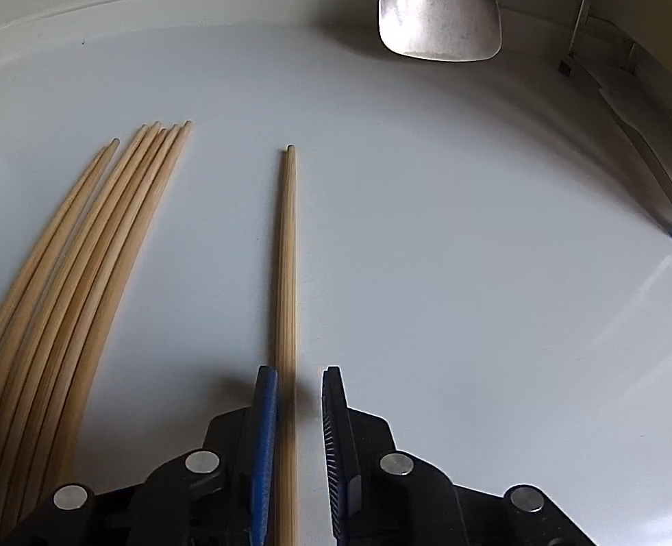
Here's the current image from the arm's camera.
What's the 3D distance the point at <383, 533> to the kitchen counter near <500, 264>? No need to be exact. Reply in plain English. -> 13 centimetres
Work out which of the point at <93, 403> and the kitchen counter near <500, 264> is closer to the camera. Reply in plain English. -> Looks like the point at <93, 403>.
How far is the point at <308, 188> located from the point at <93, 403>? No need to be exact. Reply in plain English. -> They're about 13 centimetres apart.
Please verify whether the lens is less than 50 centimetres from the point at <612, 226>. (Y/N) -> Y
the point at <383, 533> vs the point at <601, 256>, which is further away
Reply in plain English. -> The point at <601, 256> is the farther one.
distance the point at <202, 508> and the point at <612, 226>
No need to be exact. Reply in plain English. -> The distance is about 23 centimetres.
